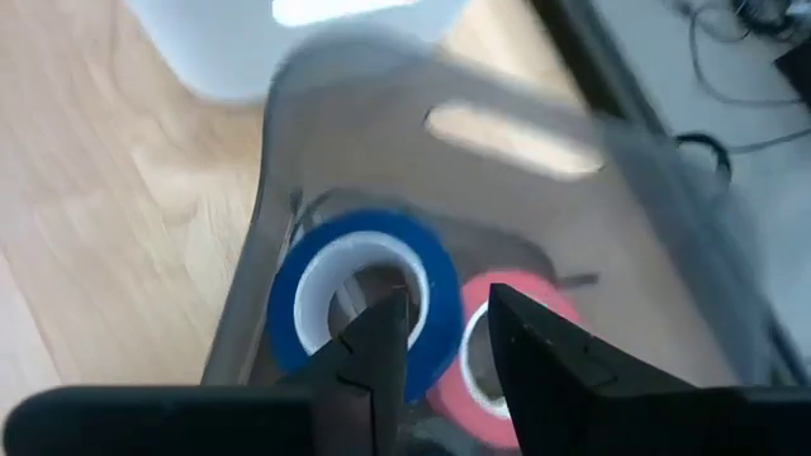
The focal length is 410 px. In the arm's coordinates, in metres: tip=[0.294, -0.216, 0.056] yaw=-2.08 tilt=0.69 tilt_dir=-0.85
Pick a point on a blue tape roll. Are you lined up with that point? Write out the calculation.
Blue tape roll: at (370, 238)
Where the gripper would land if lowered vertically: (433, 305)
Gap right in the image ≈ -0.018 m
Gap up in the image ≈ 0.021 m
Image right, in the arm's axes = (cos(yaw), sin(yaw)) = (cos(-2.08), sin(-2.08)) = (-0.487, -0.873)
Image up, in the arm's axes = (-sin(yaw), cos(yaw)) = (0.873, -0.487)
Move = gap right × image right + gap up × image up = -0.018 × (-0.487, -0.873) + 0.021 × (0.873, -0.487) = (0.027, 0.005) m
Goal = tip + move = (0.294, -0.216) + (0.027, 0.005) = (0.321, -0.211) m
Length of the move = √(0.027² + 0.005²) = 0.027 m
Lined up (within 0.02 m)? 0.027 ≥ 0.02, so no
